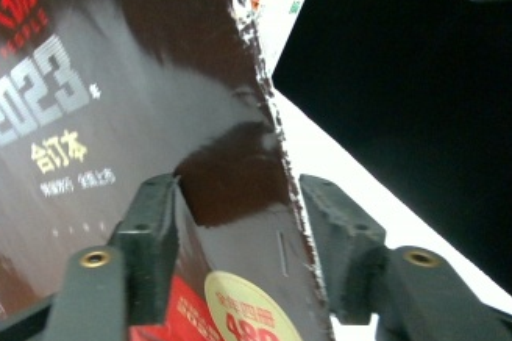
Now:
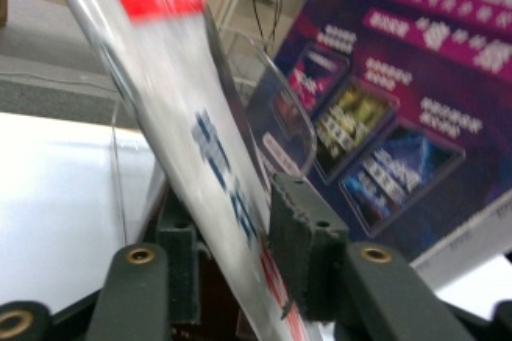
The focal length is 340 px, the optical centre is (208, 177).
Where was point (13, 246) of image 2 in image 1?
out of view
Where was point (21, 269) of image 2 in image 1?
out of view
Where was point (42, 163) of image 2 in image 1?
out of view
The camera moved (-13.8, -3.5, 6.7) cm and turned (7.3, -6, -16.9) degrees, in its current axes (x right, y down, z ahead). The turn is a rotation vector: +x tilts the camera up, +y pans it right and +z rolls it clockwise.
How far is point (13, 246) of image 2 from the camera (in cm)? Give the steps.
Same point in image 1: out of view, so can't triangulate
Depth by eye ≈ 21.6 cm
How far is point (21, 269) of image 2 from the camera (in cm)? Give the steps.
Same point in image 1: out of view, so can't triangulate
Depth by eye ≈ 20.7 cm
